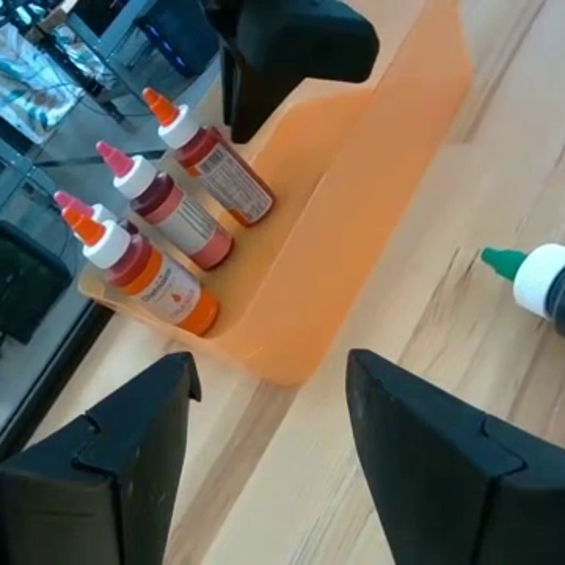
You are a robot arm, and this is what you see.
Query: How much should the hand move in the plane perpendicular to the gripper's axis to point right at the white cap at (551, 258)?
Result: 4.4 in to the right, then 0.1 in up
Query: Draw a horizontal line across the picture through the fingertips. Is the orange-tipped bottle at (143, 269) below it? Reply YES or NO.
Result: NO
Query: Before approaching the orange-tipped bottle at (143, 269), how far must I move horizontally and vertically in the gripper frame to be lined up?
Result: 2.3 in to the left, then 1.5 in down
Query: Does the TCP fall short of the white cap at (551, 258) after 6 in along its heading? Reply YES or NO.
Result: NO
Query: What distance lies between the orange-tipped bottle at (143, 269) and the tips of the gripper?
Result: 8.1 in
